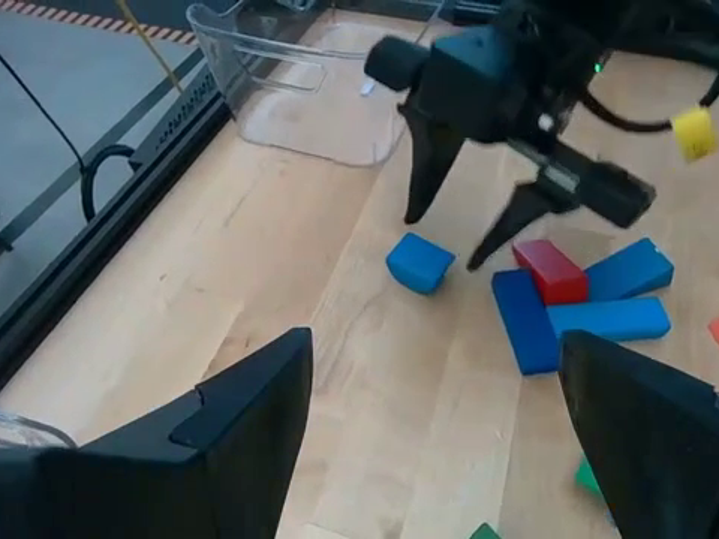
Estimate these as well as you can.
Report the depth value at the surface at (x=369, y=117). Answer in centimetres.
About 45.9 cm.

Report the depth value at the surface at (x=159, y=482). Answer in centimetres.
About 5.1 cm.

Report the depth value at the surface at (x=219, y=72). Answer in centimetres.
About 40.4 cm.

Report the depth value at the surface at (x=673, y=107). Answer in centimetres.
About 45.1 cm.

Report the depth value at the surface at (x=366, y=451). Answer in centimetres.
About 27.1 cm.

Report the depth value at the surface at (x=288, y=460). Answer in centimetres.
About 8.9 cm.

